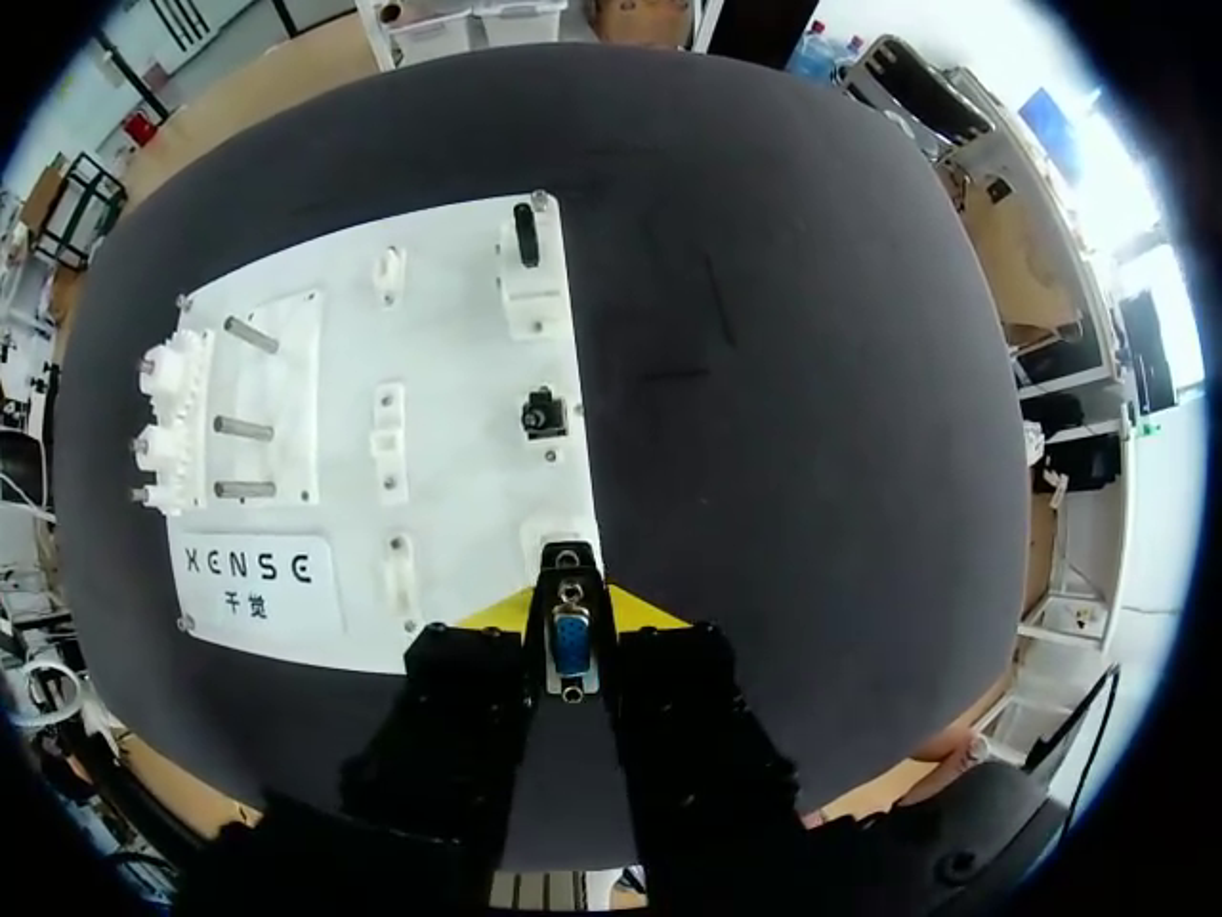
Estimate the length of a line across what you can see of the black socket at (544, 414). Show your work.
Real size ≈ 2.2 cm
Edges: (544, 386), (544, 438)
Apparent size = 438 − 386 = 52 px
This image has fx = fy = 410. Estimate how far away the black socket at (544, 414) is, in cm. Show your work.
Depth = focal length × real size / apparent size = 410 × 2.2 / 52 = 17.3 cm
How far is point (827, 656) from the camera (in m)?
0.19
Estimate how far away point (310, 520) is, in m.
0.17
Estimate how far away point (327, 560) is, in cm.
16.9
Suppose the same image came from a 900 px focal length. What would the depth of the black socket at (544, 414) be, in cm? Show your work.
Depth = focal length × real size / apparent size = 900 × 2.2 / 52 = 38.1 cm
